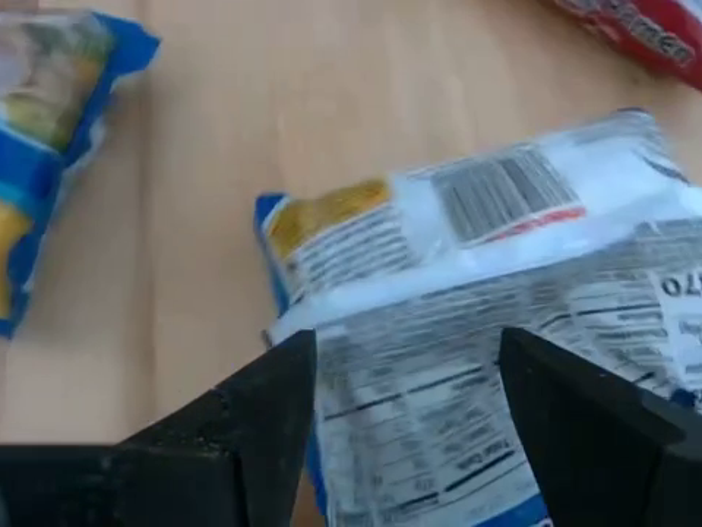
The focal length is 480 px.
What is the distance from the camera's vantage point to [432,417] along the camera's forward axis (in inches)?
4.01

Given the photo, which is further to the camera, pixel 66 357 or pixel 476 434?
pixel 66 357

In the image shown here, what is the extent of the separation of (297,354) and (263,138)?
0.111 m

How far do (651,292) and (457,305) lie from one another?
1.81 inches

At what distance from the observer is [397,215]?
115mm

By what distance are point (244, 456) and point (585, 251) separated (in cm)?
8.5

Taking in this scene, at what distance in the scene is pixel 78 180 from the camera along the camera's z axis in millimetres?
172

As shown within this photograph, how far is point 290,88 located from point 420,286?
0.114m

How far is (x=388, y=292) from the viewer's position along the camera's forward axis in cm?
10.6

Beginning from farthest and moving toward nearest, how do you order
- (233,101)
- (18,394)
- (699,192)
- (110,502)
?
(233,101), (18,394), (699,192), (110,502)

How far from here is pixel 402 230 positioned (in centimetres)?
11.3

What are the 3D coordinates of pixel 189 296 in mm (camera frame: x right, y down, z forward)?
(-53, 11, 157)

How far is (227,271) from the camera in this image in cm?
15.9

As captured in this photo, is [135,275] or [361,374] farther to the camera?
[135,275]

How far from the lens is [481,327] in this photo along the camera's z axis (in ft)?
0.344

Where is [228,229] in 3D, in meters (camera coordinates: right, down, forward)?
(-0.042, -0.012, 0.165)

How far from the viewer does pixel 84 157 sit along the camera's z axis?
0.534 ft

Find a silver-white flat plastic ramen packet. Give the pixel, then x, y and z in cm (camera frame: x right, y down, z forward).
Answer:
(506, 306), at (3.5, 1.0, 10.5)
